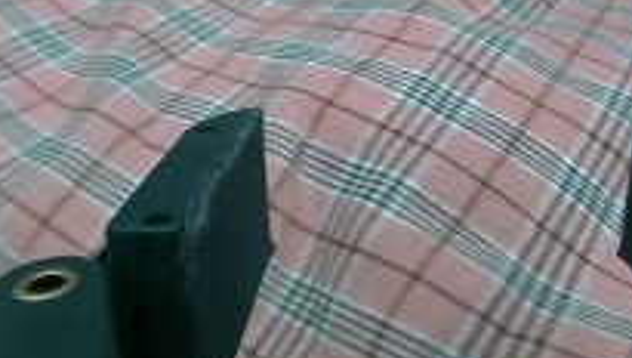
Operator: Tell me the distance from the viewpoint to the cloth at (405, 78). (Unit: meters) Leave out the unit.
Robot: 0.182
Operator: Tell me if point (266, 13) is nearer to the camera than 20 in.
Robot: yes
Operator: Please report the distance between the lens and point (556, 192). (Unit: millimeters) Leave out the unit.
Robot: 167
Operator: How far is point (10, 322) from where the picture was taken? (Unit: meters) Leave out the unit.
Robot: 0.070
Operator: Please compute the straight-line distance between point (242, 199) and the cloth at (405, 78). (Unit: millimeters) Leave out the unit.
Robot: 98
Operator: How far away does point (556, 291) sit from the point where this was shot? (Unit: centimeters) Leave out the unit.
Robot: 16.0
